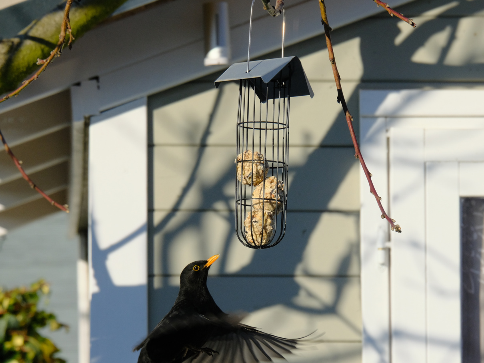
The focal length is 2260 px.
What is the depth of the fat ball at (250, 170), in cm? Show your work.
Edges: (249, 150), (249, 185)
True span ≈ 6.8 cm
Apparent span = 185 − 150 = 35 px
Depth = focal length × true span / apparent span = 2260 × 6.8 / 35 = 439.1 cm
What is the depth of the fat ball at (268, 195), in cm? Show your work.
Edges: (274, 176), (274, 214)
True span ≈ 7.2 cm
Apparent span = 214 − 176 = 38 px
Depth = focal length × true span / apparent span = 2260 × 7.2 / 38 = 428.2 cm
